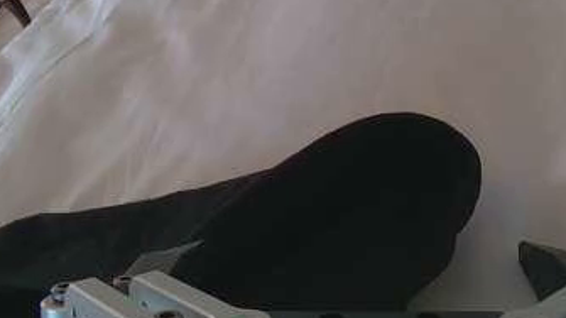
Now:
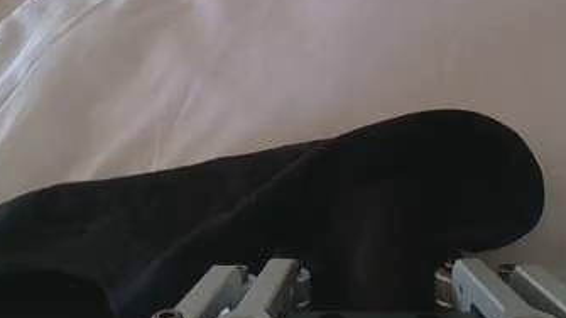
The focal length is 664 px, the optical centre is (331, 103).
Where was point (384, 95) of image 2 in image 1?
[324, 127]
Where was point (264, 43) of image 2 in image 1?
[225, 79]
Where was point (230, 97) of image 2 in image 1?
[193, 130]
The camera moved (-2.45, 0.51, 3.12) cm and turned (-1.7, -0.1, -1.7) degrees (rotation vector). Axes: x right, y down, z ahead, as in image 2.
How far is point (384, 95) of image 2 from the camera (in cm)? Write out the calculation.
Same point in image 1: (324, 127)
Lens distortion: small
Without the rotation = (324, 127) rotated by (1.7, 0.1, 1.7) degrees = (325, 107)
Parallax in x = 325 - 384 = -59 px
Pixels from centre = 325 - 331 = -6 px
Depth = (focal length · move right - pixels from centre · move ahead) / parallax = (664 · (-2.45) - (-6) · 3.12) / (-59) = (-1626.8 - (-18.72)) / (-59) = -1608.08 / (-59) = 27.3 cm
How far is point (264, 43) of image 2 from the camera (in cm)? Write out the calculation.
Same point in image 1: (225, 79)
Lens distortion: small
Without the rotation = (225, 79) rotated by (1.7, 0.1, 1.7) degrees = (227, 56)
Parallax in x = 227 - 264 = -37 px
Pixels from centre = 227 - 331 = -104 px
Depth = (focal length · move right - pixels from centre · move ahead) / parallax = (664 · (-2.45) - (-104) · 3.12) / (-37) = (-1626.8 - (-324.48)) / (-37) = -1302.32 / (-37) = 35.2 cm
